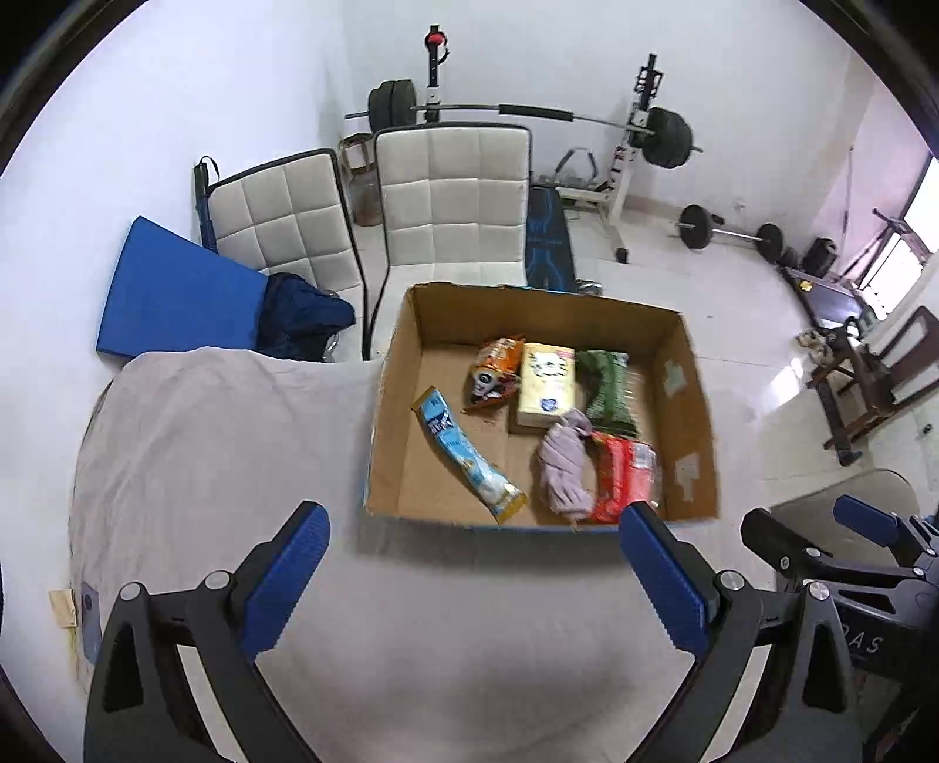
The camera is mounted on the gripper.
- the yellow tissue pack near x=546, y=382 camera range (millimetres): 402
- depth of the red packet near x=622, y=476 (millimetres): 363
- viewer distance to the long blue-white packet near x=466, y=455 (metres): 0.38
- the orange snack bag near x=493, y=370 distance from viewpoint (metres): 0.39
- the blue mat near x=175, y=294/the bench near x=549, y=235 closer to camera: blue mat
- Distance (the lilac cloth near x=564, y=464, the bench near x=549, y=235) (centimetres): 136
